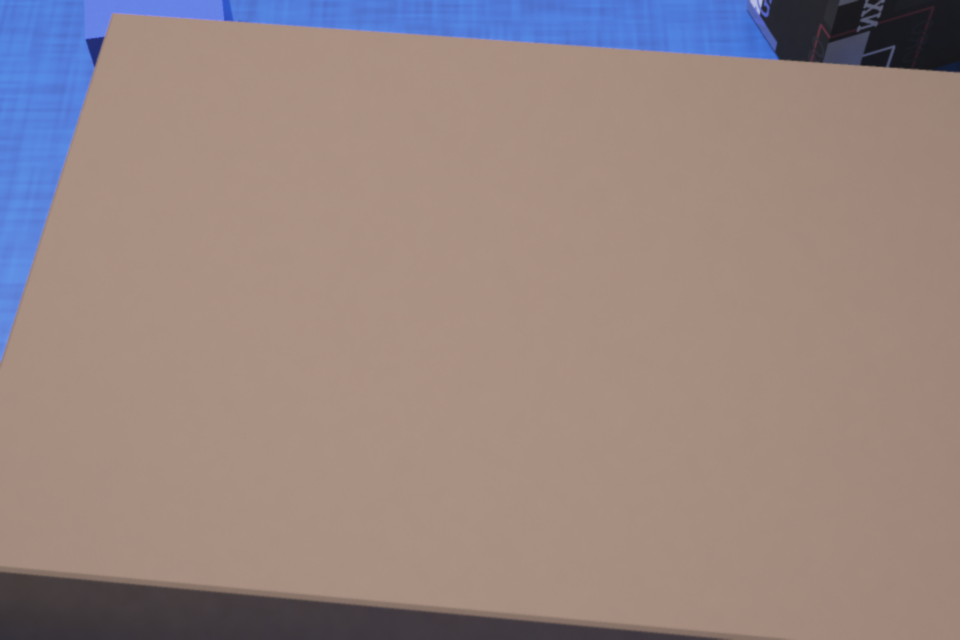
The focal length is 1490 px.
Need depth of the surface at (375,183) from the camera. Give it in mm.
=> approximately 332 mm
What's the distance between the surface at (454,101) and the surface at (767,248), in mm?
=> approximately 80 mm
In three-dimensional space, how far apart are the surface at (553,265) and the surface at (206,408), in mm?
=> approximately 79 mm
